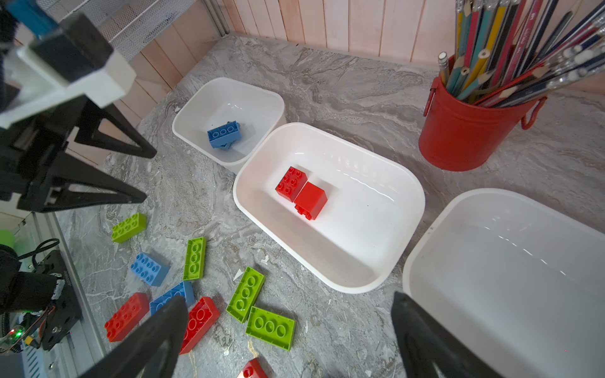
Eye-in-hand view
Quick sanity check: is the lime green lego @ (x=196, y=246) closer than 30 inches to the end effector tips?

yes

What distance lies between the green brick @ (x=253, y=280) and the tips of the gripper? I need it in inches.

9.6

